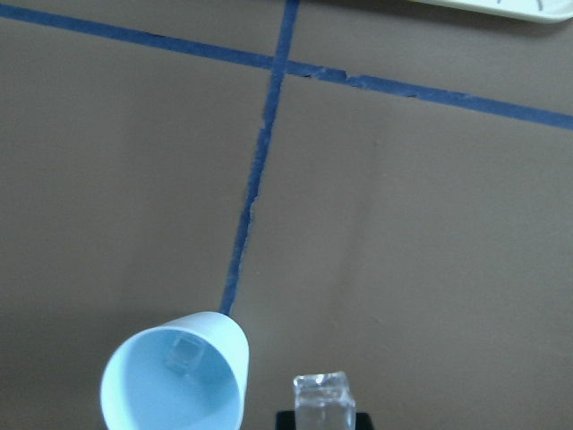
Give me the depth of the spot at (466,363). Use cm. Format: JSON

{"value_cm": 29.0}

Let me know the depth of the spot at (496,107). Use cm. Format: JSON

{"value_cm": 29.0}

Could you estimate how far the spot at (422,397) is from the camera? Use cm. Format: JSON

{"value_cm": 29.2}

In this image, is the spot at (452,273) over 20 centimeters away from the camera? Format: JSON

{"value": true}

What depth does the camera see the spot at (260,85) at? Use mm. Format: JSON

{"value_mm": 300}

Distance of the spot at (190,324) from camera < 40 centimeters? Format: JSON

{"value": true}

